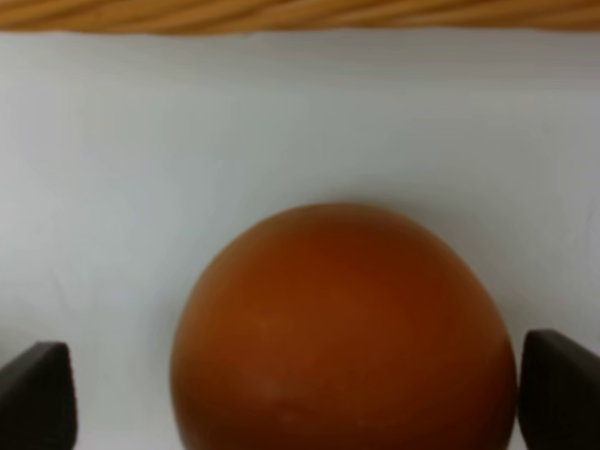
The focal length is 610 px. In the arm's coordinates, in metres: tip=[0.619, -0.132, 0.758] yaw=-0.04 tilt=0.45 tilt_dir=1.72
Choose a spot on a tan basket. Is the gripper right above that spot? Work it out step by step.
Tan basket: pixel (191, 0)
Going straight down, the gripper lands at: (297, 369)
Error right in the image ≈ -0.017 m
Error up in the image ≈ 0.067 m
Image right, in the arm's axes = (cos(yaw), sin(yaw)) = (cos(-0.04), sin(-0.04)) = (0.999, -0.040)
Image up, in the arm's axes = (-sin(yaw), cos(yaw)) = (0.040, 0.999)
Move = error right · image right + error up · image up = -0.017 · (0.999, -0.040) + 0.067 · (0.040, 0.999) = (-0.014, 0.068) m
New position = tip + move = (0.619, -0.132) + (-0.014, 0.068) = (0.605, -0.064) m
Length of the move = √((-0.014)² + 0.068²) = 0.069 m
Lined up (within 0.02 m)? 0.069 ≥ 0.02, so no
